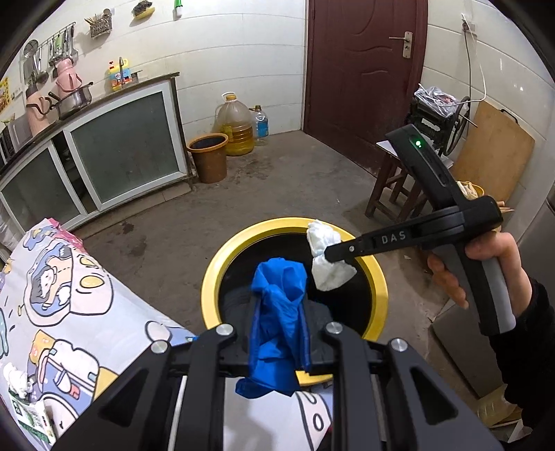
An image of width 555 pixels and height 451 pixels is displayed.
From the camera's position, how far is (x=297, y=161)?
152.0 centimetres

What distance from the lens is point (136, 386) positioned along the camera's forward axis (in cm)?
4.5

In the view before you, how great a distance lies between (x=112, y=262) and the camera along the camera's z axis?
0.884 metres

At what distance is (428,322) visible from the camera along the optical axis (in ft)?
2.316

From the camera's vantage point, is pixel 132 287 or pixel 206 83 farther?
pixel 206 83

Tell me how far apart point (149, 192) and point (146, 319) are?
3.530 feet

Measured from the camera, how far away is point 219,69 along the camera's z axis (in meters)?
1.205

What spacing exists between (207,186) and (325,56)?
4.580ft

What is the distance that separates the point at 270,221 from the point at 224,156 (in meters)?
1.065

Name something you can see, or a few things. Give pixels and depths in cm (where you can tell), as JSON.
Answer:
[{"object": "white wad", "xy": [331, 275], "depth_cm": 23.3}, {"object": "wooden stool", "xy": [392, 187]}]

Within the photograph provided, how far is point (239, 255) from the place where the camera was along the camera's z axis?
13.92 inches

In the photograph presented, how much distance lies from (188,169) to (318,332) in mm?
1257

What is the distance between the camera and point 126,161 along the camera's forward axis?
0.888 m

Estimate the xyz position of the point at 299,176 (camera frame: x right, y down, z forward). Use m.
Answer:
(0.149, -0.395, 1.381)

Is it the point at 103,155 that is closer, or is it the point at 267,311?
the point at 267,311

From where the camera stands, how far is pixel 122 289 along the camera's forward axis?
286mm

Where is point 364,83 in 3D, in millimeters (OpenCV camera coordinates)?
(596, -1043, 1093)

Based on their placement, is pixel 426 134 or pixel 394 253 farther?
pixel 394 253
